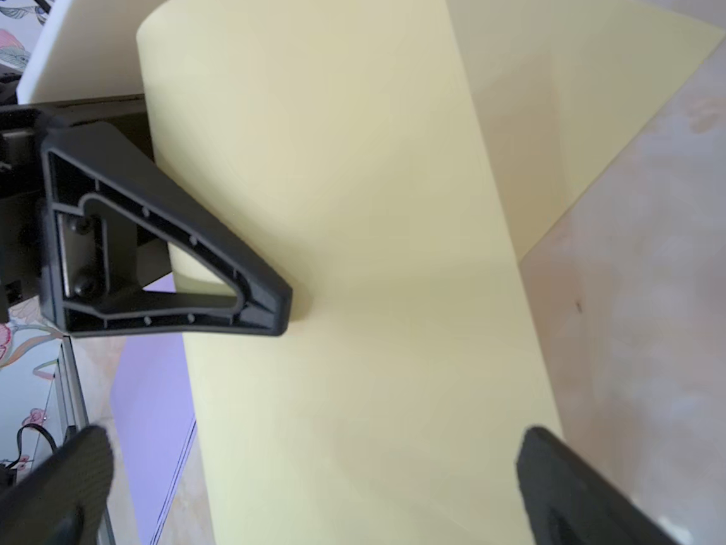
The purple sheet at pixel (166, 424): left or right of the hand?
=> Left.
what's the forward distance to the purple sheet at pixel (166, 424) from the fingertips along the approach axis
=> Around 20.5 cm.
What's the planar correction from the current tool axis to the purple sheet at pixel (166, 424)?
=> 13.9 cm left, then 24.4 cm down.
